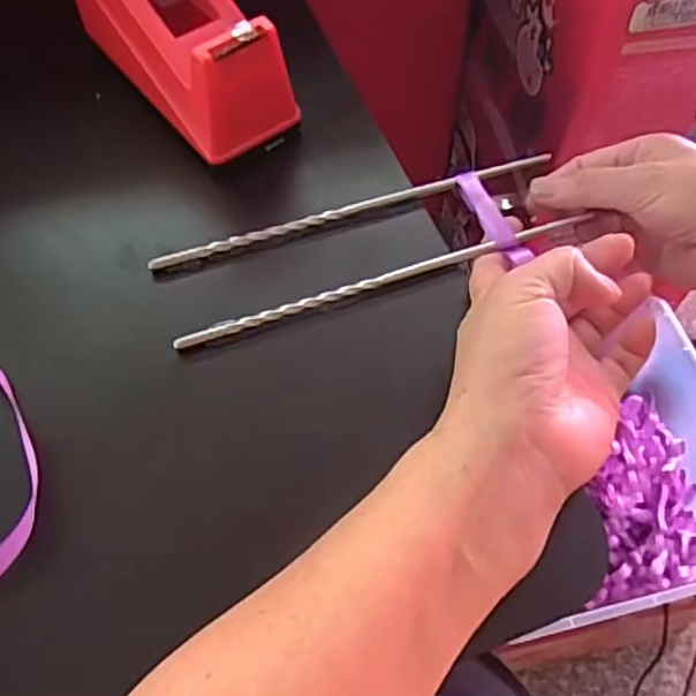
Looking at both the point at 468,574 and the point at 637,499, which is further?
the point at 637,499

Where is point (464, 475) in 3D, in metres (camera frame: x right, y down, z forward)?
(0.040, 0.044, 0.246)

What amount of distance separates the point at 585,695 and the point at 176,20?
94.8 centimetres

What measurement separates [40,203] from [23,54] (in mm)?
104

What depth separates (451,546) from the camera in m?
0.24

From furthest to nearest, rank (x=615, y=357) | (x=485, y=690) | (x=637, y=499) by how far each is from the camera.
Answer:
(x=637, y=499) → (x=485, y=690) → (x=615, y=357)

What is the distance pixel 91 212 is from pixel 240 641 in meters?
0.39

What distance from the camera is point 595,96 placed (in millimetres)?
499

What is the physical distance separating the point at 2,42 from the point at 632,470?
66.2 centimetres

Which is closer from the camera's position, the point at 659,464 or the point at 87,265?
the point at 87,265

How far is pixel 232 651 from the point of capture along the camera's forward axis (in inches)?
8.73

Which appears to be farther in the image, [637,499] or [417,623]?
[637,499]

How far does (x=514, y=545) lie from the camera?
0.25 metres

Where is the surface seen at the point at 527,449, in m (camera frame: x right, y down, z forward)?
(0.064, 0.036, 0.253)

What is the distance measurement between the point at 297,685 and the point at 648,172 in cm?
28.1

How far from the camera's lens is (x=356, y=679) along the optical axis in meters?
0.22

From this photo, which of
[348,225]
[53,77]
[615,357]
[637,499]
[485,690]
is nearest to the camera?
[615,357]

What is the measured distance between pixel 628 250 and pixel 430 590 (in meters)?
0.18

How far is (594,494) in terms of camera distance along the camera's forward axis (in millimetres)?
699

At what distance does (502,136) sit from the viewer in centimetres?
64.4

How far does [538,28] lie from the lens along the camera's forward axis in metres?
0.54

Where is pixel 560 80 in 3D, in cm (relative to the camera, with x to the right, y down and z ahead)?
(15.6, -19.7, 52.4)

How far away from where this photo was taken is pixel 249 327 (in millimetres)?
339
